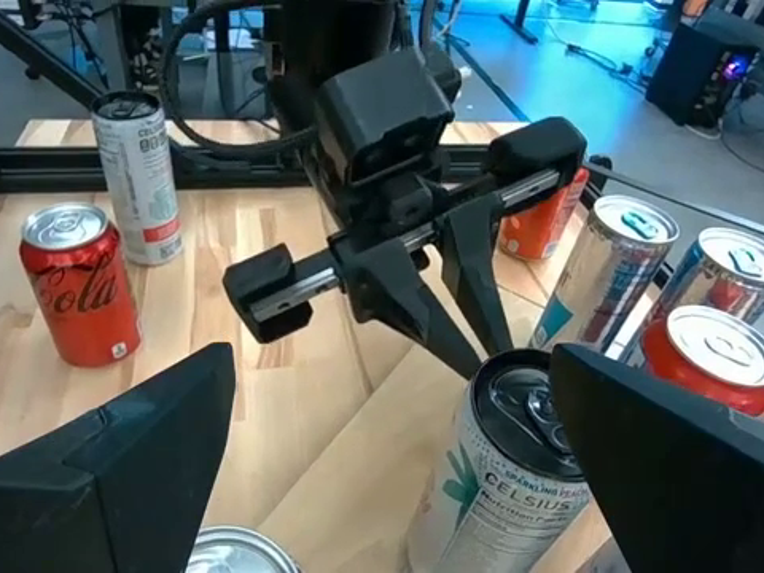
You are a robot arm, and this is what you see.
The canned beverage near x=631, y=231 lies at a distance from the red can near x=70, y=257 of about 35.8 centimetres.
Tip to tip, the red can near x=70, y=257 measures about 12.5 centimetres.
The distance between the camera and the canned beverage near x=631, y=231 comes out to 31.3 centimetres.
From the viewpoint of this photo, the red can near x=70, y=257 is 34.0 centimetres away.
